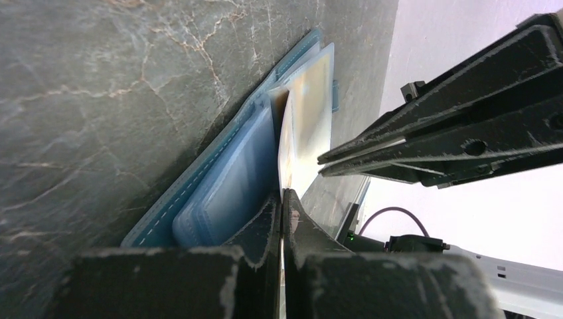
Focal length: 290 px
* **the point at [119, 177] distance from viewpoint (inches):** 3
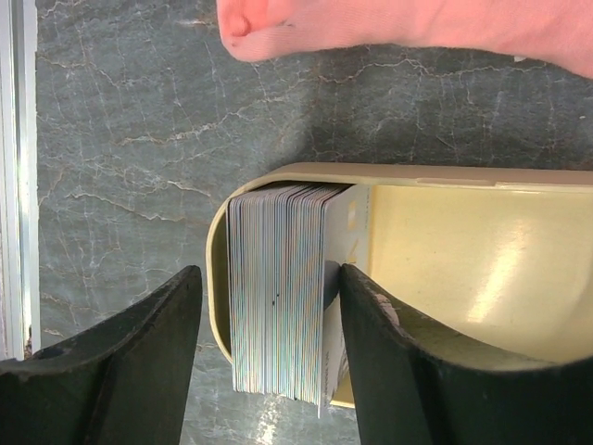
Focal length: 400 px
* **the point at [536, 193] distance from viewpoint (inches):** 7
